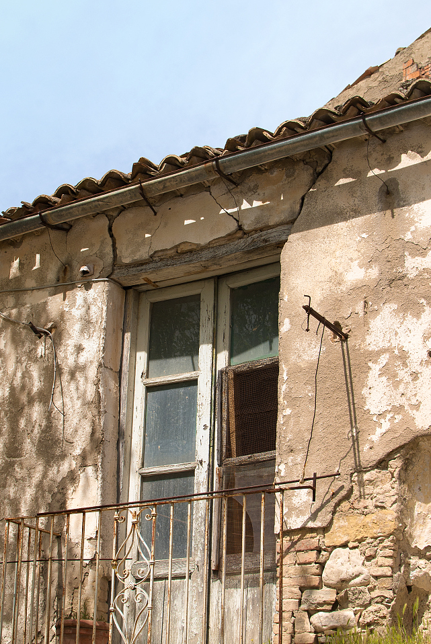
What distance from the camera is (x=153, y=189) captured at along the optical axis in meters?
5.58

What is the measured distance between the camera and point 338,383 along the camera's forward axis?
15.9 feet

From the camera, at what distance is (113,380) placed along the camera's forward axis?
576cm

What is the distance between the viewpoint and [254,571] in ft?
16.0

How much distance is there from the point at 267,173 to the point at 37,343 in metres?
1.97

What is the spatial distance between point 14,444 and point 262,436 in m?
1.75

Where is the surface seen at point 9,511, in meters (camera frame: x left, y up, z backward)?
(1.34, -1.23, -5.65)

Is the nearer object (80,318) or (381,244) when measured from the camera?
(381,244)

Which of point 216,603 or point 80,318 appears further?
point 80,318

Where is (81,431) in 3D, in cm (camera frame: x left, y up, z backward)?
(86, -71, -561)

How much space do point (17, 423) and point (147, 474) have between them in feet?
3.33

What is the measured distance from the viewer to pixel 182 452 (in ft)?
18.0

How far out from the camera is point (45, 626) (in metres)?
5.14

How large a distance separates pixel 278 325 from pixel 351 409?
818 mm

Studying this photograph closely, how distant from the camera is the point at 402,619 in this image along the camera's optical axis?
4.27 metres

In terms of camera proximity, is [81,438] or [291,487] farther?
[81,438]

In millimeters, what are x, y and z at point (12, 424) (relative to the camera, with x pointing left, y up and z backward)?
(1377, -695, -5894)

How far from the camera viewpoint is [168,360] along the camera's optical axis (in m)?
5.78

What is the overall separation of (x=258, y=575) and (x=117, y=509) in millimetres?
900

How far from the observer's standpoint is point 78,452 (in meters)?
5.56

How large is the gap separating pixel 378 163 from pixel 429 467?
1.78 meters
